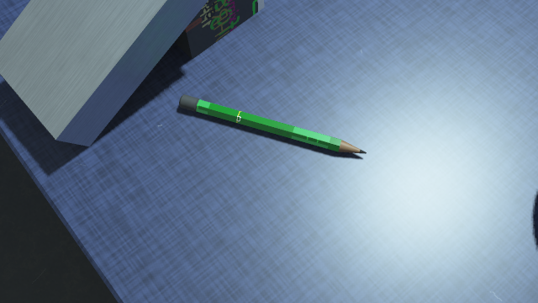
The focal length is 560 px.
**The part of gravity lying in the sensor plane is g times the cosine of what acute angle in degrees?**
64

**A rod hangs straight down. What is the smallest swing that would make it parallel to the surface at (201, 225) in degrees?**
90

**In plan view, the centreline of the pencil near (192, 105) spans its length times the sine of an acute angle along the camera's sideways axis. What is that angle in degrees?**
71

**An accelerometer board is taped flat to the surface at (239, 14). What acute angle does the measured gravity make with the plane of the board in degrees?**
0

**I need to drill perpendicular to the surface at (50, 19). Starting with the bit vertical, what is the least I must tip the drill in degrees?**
27

